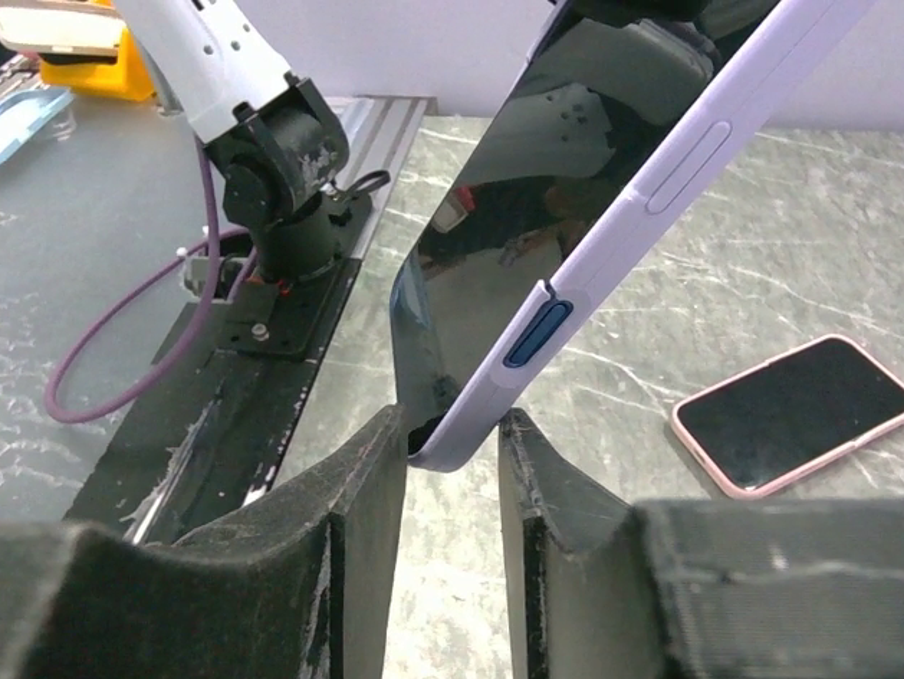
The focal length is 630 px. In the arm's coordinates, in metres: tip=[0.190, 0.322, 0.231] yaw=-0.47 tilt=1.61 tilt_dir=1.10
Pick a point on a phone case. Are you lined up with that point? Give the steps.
Phone case: pixel (760, 94)
Where the gripper would land if lowered straight down: (454, 420)
Offset right in the image: about 0.050 m
Offset up in the image: about 0.003 m
Image right, in the arm's axes = (cos(yaw), sin(yaw)) = (cos(-0.47), sin(-0.47)) = (0.892, -0.453)
Image up, in the arm's axes = (-sin(yaw), cos(yaw)) = (0.453, 0.892)
Move = offset right * image right + offset up * image up = 0.050 * (0.892, -0.453) + 0.003 * (0.453, 0.892) = (0.046, -0.020) m
Target = tip + move = (0.190, 0.322) + (0.046, -0.020) = (0.236, 0.302) m
Length of the move = sqrt(0.046^2 + (-0.020)^2) = 0.050 m
Lined up (within 0.02 m)? 0.050 >= 0.02, so no
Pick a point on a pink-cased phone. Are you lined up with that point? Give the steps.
Pink-cased phone: pixel (854, 445)
Where the gripper would land if lowered straight down: (454, 420)
Offset right in the image: about 0.229 m
Offset up in the image: about 0.125 m (measured in the arm's xy plane; from this camera angle, the point appears below the landing spot)
Image right, in the arm's axes = (cos(yaw), sin(yaw)) = (cos(-0.47), sin(-0.47)) = (0.892, -0.453)
Image up, in the arm's axes = (-sin(yaw), cos(yaw)) = (0.453, 0.892)
Move = offset right * image right + offset up * image up = 0.229 * (0.892, -0.453) + 0.125 * (0.453, 0.892) = (0.261, 0.008) m
Target = tip + move = (0.190, 0.322) + (0.261, 0.008) = (0.451, 0.330) m
Length of the move = sqrt(0.261^2 + 0.008^2) = 0.261 m
Lined up (within 0.02 m)? 0.261 >= 0.02, so no
